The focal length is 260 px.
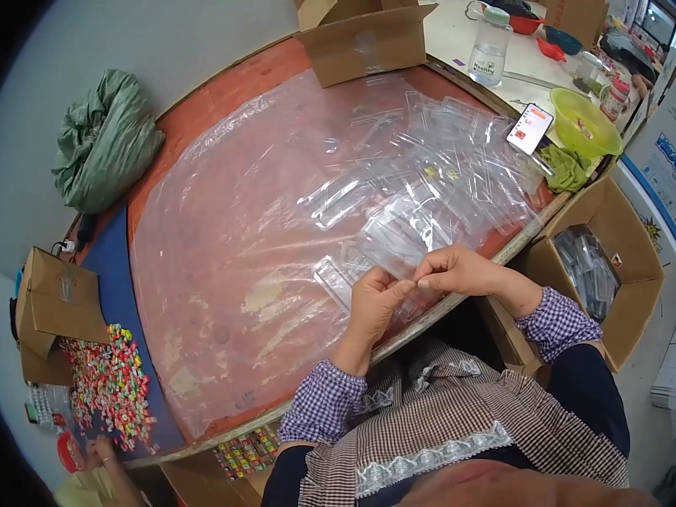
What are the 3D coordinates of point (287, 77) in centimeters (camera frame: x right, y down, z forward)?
(-17.8, -56.5, 69.1)

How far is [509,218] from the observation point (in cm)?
39.6

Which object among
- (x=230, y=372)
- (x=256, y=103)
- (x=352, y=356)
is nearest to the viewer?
(x=352, y=356)

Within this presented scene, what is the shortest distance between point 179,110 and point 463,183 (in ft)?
3.528

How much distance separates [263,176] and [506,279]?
1.717ft

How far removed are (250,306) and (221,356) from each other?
124 millimetres

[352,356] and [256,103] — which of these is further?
[256,103]

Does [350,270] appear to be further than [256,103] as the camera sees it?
No

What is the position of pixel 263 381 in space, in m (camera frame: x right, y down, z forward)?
(-0.140, 0.230, 0.416)

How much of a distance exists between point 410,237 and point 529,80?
68.7 centimetres

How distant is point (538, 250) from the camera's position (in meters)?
0.366

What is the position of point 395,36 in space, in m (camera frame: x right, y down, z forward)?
(0.129, -0.559, 0.478)

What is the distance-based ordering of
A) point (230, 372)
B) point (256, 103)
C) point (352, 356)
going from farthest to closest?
point (256, 103)
point (230, 372)
point (352, 356)

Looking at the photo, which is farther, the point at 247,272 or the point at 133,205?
the point at 133,205

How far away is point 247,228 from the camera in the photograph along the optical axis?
52.8 centimetres

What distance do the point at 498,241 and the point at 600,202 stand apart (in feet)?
1.372

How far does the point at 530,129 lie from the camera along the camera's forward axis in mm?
439

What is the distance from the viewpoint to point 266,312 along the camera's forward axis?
458 millimetres

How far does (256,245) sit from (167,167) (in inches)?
19.56

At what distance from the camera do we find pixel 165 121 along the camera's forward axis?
803 mm

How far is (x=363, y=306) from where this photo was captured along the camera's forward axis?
32.8cm

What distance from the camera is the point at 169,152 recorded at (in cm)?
69.8

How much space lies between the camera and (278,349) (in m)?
0.431
